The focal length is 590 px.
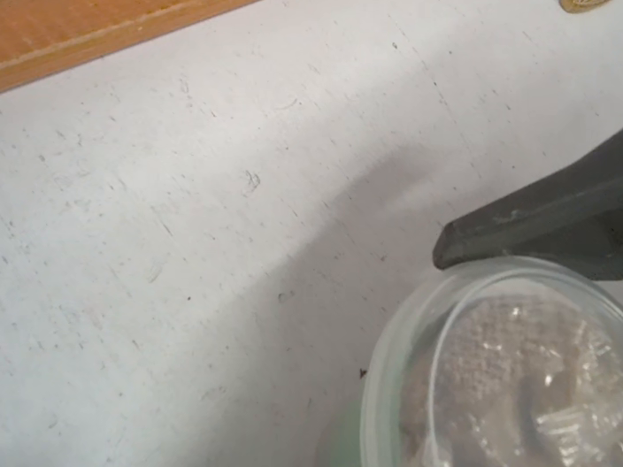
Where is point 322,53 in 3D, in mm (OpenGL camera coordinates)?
(5, 63, -220)

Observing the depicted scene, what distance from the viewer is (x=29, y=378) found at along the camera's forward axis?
5.55 inches

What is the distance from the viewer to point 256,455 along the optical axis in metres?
0.153

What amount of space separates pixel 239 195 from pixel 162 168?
0.024 m

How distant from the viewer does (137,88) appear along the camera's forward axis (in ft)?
0.599

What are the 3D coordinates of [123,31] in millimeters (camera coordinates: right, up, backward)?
(-51, 52, -163)

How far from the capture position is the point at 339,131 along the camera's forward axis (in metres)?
0.208

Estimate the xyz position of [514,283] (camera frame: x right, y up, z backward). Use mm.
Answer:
(46, -10, -130)

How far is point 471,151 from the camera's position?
0.756ft

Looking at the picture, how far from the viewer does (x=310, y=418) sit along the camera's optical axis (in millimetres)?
162

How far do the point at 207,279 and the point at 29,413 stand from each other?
5.1 centimetres

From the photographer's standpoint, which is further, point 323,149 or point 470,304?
point 323,149

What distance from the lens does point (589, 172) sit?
14.3 centimetres

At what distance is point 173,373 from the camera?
153 mm

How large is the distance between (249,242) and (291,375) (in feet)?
0.123

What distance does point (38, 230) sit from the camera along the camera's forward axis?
6.10 inches

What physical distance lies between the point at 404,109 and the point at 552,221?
0.094m

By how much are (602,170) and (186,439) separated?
11.8 cm

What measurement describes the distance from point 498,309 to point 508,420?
0.021 meters
